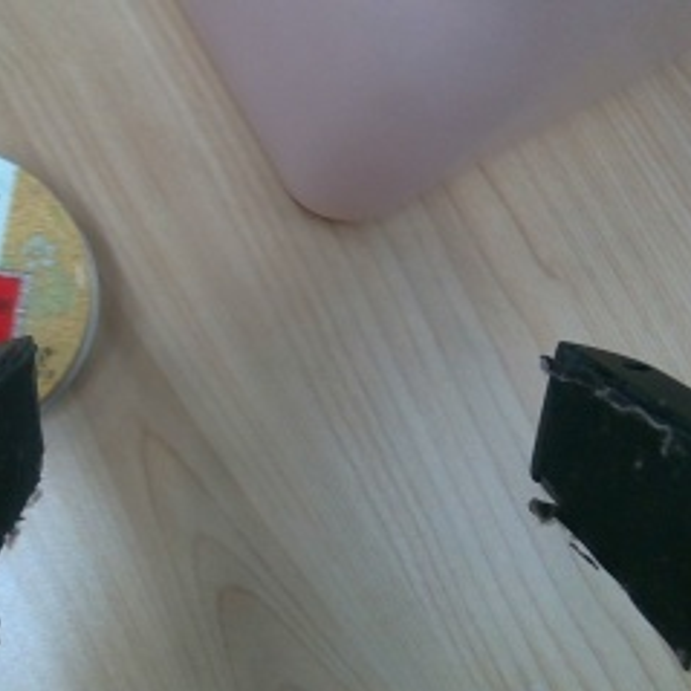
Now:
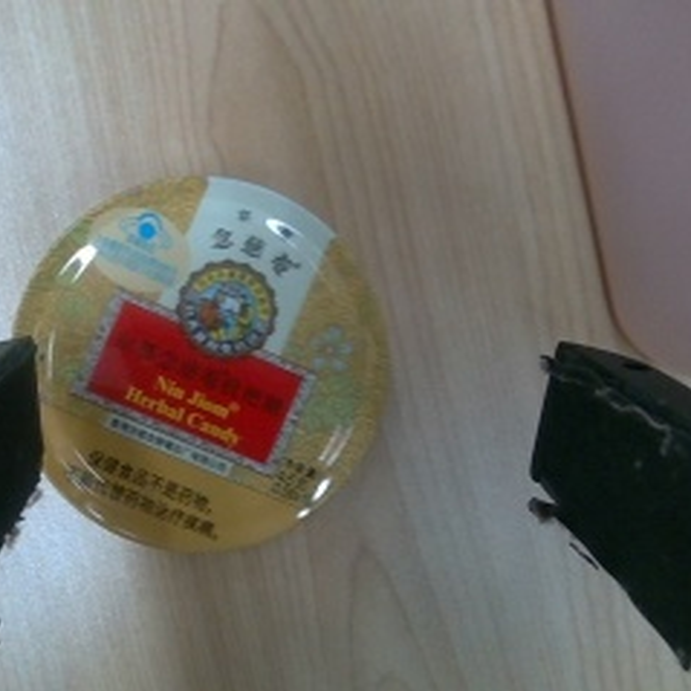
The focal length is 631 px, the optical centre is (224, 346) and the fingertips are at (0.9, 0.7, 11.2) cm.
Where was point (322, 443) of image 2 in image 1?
[49, 326]
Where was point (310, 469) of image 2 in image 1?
[46, 349]
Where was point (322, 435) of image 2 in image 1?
[48, 319]
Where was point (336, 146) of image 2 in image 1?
[36, 120]
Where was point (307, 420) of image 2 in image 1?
[33, 311]
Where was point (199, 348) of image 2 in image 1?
out of view
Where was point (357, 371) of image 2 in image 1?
[64, 264]
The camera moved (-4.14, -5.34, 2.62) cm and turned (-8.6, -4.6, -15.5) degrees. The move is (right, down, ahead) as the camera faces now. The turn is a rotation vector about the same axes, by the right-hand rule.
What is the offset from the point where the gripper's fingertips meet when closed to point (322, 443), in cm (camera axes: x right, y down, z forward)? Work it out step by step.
Match in image 1: (49, 326)
Lens distortion: small
With the camera's turn undone = (49, 326) rotated by (8.6, 4.6, 15.5) degrees = (123, 193)
Shift in y = 193 - 443 = -250 px
Pixels from centre = 193 - 346 = -153 px
Depth = (focal length * move down - pixels from centre * move ahead) / shift = (631 * (-5.34) - (-153) * 2.62) / (-250) = (-3369.54 - (-400.86)) / (-250) = -2968.68 / (-250) = 11.9 cm
Right of the camera = (x - centre x) * depth / focal length = (322 - 224) * 11.9 / 631 = 1.8 cm
Down from the camera = (y - centre y) * depth / focal length = (443 - 346) * 11.9 / 631 = 1.8 cm
From the fingertips = (right, down, depth) - fingertips = (1.8, 1.8, 11.9) - (0.9, 0.7, 11.2) = (0.9, 1.1, 0.7) cm
Between the fingers? maybe
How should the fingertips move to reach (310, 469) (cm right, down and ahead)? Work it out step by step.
Match in image 1: (46, 349)
Lens distortion: small
With the camera's turn undone = (46, 349) rotated by (8.6, 4.6, 15.5) degrees = (115, 215)
Shift in y = 215 - 469 = -254 px
Pixels from centre = 215 - 346 = -131 px
Depth = (focal length * move down - pixels from centre * move ahead) / shift = (631 * (-5.34) - (-131) * 2.62) / (-254) = (-3369.54 - (-343.22)) / (-254) = -3026.32 / (-254) = 11.9 cm
Right of the camera = (x - centre x) * depth / focal length = (310 - 224) * 11.9 / 631 = 1.6 cm
Down from the camera = (y - centre y) * depth / focal length = (469 - 346) * 11.9 / 631 = 2.3 cm
From the fingertips = (right, down, depth) - fingertips = (1.6, 2.3, 11.9) - (0.9, 0.7, 11.2) = (0.7, 1.6, 0.7) cm
Between the fingers? no
